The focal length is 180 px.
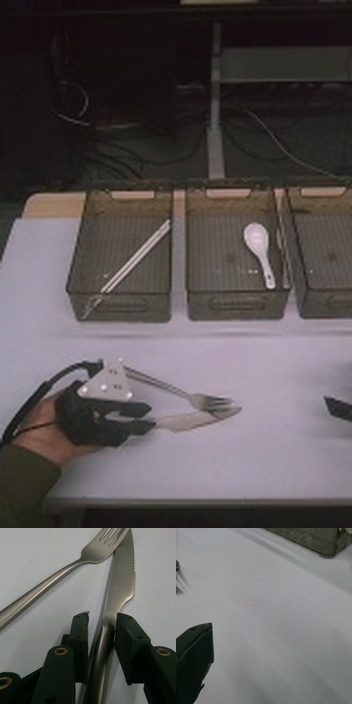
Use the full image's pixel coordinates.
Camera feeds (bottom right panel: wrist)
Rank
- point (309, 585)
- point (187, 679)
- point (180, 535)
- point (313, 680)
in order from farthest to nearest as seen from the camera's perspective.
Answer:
point (180, 535)
point (309, 585)
point (313, 680)
point (187, 679)

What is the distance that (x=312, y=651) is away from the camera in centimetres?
13.5

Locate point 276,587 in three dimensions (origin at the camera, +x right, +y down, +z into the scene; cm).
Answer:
(1.2, -2.9, 18.2)

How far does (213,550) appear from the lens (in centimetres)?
23.6

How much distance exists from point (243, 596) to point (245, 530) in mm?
133

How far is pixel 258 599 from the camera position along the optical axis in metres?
0.174

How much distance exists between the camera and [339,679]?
4.71 inches

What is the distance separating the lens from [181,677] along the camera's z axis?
0.063m

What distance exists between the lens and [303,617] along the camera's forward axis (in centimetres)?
15.5

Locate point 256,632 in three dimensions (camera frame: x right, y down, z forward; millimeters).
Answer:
(-7, 14, 151)

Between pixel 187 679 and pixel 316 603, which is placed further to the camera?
pixel 316 603

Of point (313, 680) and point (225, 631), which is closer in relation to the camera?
point (313, 680)

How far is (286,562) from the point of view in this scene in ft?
0.676

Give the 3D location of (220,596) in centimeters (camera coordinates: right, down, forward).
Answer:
(-4.3, -1.9, 18.1)

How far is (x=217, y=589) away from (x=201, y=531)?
13.7 centimetres

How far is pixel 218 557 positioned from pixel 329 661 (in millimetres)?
176

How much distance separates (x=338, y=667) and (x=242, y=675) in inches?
2.66

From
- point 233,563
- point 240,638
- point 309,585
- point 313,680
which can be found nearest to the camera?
point 313,680

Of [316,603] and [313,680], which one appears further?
[316,603]

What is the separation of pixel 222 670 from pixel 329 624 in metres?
0.092

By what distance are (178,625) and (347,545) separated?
0.206 m

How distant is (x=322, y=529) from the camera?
18.9 cm

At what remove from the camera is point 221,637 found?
0.151 metres
